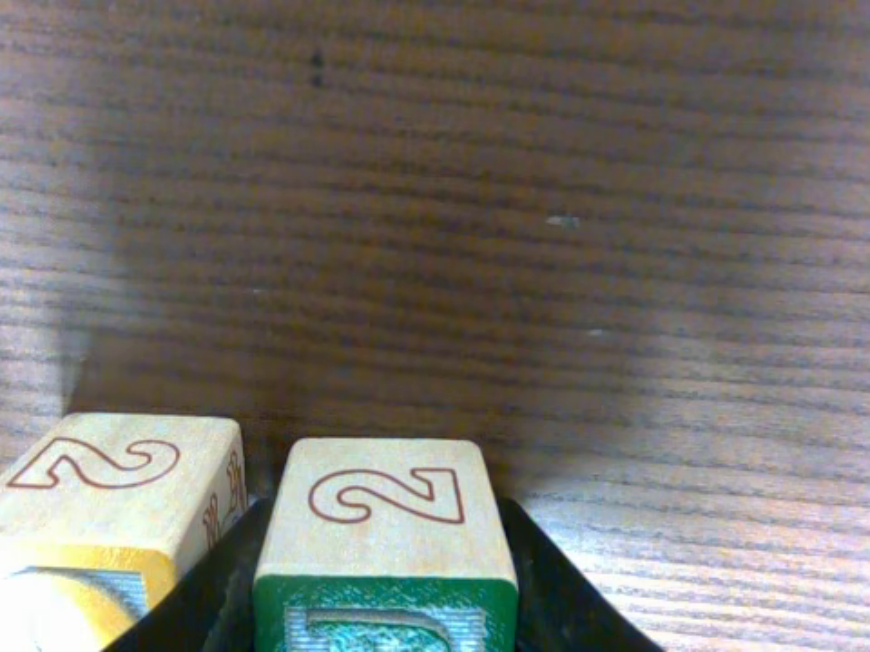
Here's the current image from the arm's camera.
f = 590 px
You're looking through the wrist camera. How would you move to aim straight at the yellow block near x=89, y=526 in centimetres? Left 3.3 cm / up 2.1 cm.
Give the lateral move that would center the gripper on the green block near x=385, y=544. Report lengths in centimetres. Right 0.2 cm.
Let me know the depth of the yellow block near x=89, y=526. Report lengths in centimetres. 6.9 cm.
